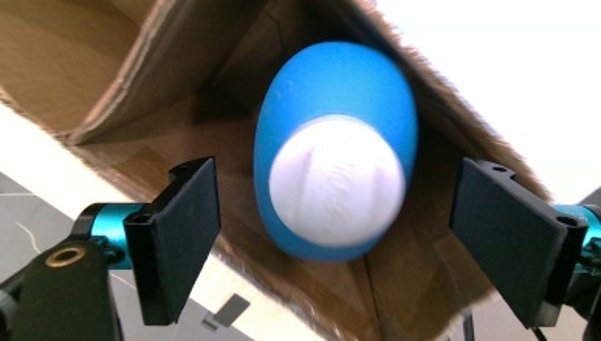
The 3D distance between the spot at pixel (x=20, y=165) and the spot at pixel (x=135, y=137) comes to 237 mm.
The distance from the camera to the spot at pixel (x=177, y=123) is 174 mm.
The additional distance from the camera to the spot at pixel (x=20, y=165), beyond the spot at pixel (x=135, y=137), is 157 mm.
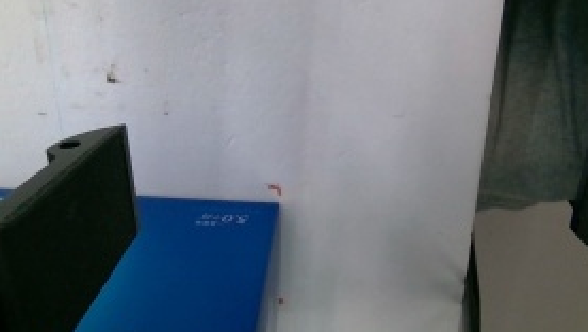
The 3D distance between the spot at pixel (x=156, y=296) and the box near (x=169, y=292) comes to 7 mm.
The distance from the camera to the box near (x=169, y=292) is 244 mm.
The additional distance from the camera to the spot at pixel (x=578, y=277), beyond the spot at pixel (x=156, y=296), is 895 mm.
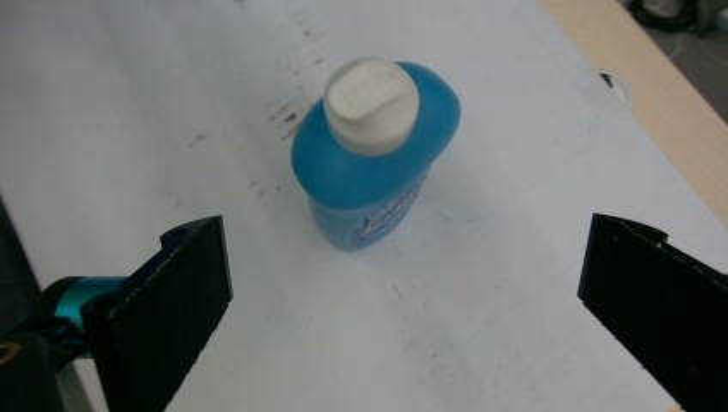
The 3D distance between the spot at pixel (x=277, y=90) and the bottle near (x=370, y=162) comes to 226 mm.
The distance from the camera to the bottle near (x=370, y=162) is 141 mm.
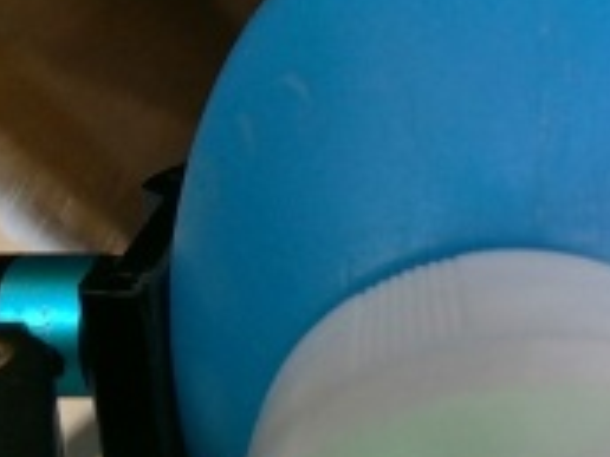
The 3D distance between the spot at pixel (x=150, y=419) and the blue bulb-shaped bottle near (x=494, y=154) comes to 54 mm.
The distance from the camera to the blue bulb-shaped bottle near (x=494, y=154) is 81 mm.
